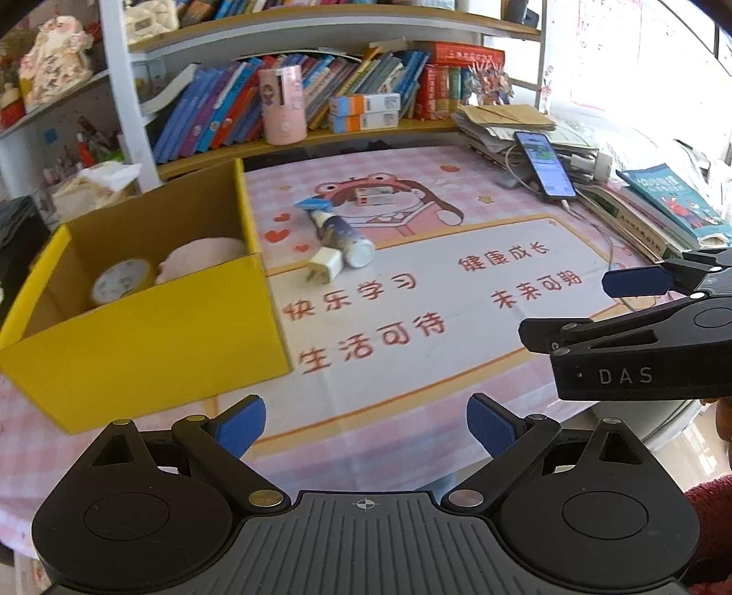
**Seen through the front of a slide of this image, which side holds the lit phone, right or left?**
Right.

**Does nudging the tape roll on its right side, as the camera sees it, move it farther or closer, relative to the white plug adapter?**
Farther.

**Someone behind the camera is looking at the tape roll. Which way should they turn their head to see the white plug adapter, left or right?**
Right.

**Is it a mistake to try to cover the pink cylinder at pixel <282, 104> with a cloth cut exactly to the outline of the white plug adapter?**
Yes.

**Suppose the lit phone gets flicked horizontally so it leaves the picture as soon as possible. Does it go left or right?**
Right.

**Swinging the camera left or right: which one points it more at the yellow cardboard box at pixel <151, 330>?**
Left.

